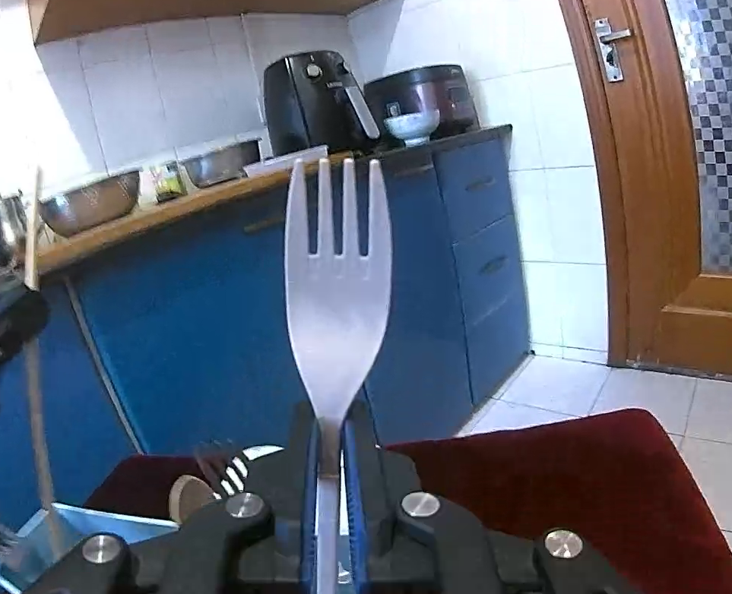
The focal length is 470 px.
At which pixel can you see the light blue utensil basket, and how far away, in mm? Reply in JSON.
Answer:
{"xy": [96, 521], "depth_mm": 181}

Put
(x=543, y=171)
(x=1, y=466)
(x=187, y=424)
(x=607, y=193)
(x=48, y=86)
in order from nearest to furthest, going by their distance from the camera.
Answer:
(x=1, y=466), (x=187, y=424), (x=48, y=86), (x=607, y=193), (x=543, y=171)

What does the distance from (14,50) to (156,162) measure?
0.505 metres

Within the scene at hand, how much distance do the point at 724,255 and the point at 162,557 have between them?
4.661ft

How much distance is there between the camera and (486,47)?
1264 millimetres

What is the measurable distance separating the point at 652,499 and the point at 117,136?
124.4 cm

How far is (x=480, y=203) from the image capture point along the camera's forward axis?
1268mm

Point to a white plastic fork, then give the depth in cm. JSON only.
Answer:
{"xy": [337, 292], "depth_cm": 11.4}

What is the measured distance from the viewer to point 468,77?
1352 mm

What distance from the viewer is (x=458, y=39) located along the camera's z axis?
1.309m

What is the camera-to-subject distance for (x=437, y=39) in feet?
4.449

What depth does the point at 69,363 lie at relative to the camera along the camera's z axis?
545mm

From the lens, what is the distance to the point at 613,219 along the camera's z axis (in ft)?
3.982

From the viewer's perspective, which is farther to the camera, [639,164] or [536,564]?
[639,164]

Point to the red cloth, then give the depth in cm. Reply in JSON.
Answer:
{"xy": [567, 491], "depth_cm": 31.0}

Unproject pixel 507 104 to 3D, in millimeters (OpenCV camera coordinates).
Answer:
(444, -588, 1306)

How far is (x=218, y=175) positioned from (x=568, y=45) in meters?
1.021

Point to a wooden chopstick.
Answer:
[39, 424]

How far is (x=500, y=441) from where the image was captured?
1.266 ft

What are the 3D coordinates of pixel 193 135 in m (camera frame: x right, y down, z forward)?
(-0.467, -0.446, 1.164)

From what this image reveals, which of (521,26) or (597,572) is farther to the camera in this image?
(521,26)
